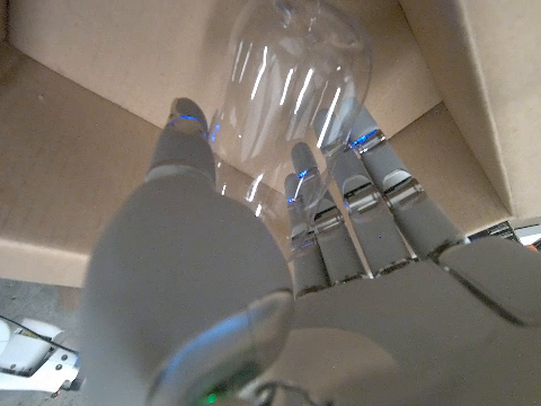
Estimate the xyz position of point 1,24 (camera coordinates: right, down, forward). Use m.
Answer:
(-0.170, -0.104, 0.176)

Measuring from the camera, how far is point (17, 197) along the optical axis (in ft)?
0.506

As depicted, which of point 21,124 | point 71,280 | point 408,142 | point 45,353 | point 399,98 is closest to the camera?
point 21,124

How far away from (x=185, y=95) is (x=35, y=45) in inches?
3.86

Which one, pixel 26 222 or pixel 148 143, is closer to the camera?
pixel 26 222

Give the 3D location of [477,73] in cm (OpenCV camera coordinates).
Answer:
(7.3, -4.2, 8.6)

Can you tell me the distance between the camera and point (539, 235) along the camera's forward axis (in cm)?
65.9

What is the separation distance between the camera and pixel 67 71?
8.04 inches

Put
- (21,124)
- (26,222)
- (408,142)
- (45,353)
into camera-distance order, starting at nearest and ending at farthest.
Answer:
(26,222)
(21,124)
(408,142)
(45,353)

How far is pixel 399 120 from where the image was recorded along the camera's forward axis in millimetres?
262

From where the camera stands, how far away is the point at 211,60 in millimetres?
203

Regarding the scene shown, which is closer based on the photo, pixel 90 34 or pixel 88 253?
pixel 88 253

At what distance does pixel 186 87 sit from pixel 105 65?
0.188 feet

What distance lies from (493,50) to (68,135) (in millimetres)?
240

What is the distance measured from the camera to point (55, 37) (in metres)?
0.187

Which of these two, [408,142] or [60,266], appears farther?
[408,142]

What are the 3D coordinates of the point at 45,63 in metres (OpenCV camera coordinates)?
(-0.164, -0.093, 0.199)

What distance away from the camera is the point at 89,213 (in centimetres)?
17.4

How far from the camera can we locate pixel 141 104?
0.229 m

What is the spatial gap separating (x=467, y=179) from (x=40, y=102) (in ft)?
1.177

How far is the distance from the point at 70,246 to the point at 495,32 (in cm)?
22.0

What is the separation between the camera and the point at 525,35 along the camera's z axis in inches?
2.81

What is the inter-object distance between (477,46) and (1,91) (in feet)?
0.835
